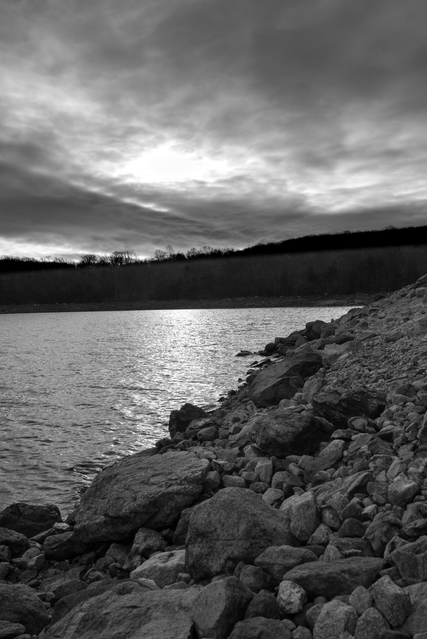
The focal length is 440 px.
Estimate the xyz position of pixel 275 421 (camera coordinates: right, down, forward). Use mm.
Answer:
(918, 1499, 6469)

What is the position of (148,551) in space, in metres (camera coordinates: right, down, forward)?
(-0.72, 2.59, 4.89)

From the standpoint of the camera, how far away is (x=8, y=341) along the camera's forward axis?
113ft

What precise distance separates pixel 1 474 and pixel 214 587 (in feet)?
21.5

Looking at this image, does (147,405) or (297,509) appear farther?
(147,405)

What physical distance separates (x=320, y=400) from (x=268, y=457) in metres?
1.35

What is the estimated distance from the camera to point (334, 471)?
5199mm

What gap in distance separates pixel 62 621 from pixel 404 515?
113 inches

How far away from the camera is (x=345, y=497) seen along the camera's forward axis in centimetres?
420

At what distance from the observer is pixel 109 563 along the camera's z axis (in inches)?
193

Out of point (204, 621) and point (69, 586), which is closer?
point (204, 621)

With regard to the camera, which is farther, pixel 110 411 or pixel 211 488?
pixel 110 411

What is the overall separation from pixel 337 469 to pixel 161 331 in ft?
121

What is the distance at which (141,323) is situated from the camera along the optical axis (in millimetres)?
56219

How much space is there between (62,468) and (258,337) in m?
23.9

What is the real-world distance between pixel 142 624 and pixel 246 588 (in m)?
0.78

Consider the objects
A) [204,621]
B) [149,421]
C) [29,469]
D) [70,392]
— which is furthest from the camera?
[70,392]

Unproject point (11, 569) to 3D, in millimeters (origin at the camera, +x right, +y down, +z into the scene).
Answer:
(-2303, 2849, 5008)

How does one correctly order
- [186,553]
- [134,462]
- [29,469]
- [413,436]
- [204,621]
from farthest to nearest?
[29,469], [134,462], [413,436], [186,553], [204,621]

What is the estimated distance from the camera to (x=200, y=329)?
43.2 meters

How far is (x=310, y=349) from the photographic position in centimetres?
1545

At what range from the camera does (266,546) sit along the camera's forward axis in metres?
3.87

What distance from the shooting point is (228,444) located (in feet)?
24.5
